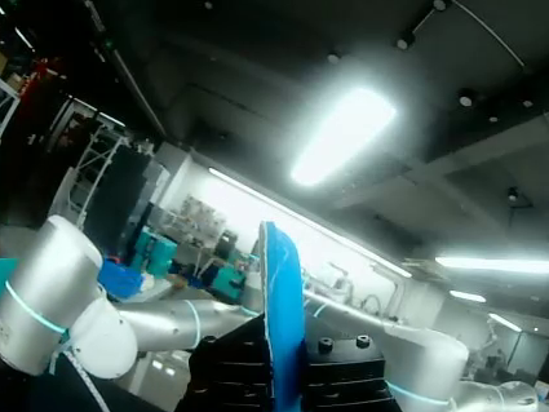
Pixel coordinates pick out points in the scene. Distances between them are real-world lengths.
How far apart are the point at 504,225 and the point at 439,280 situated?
356.6 cm

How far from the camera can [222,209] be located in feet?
20.239

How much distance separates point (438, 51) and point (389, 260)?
5016 millimetres

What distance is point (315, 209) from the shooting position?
5868 mm

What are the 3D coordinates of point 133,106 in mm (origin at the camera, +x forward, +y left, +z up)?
(4649, 2802, 1978)

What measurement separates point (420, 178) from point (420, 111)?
0.998 meters

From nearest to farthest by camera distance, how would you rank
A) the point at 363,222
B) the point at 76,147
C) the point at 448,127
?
the point at 448,127 → the point at 76,147 → the point at 363,222

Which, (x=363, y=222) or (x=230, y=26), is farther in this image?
(x=363, y=222)

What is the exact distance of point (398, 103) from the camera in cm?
247.2

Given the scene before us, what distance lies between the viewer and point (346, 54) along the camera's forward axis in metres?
2.249

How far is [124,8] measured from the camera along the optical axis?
2.221m

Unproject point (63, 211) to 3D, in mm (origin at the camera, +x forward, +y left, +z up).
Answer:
(3131, 3095, -43)

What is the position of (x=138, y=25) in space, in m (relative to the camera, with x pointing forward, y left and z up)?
(2.644, 1.784, 2.346)

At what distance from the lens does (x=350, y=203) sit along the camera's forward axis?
4.818m

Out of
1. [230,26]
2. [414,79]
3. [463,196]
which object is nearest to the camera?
[414,79]

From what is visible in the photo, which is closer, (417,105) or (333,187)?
(417,105)

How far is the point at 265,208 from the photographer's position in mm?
6237

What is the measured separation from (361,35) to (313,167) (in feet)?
5.840

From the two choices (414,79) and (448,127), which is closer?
(414,79)

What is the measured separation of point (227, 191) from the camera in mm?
6270

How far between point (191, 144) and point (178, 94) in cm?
152.0

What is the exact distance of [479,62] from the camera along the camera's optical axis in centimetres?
145.4

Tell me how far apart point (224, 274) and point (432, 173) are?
8.933ft
